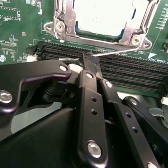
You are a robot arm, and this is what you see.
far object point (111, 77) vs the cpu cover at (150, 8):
Point (111, 77).
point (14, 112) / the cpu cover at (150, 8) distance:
0.130 metres.
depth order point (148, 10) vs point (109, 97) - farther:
Point (148, 10).
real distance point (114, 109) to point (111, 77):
0.093 metres.
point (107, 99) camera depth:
0.112 metres.
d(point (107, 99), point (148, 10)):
0.084 metres.
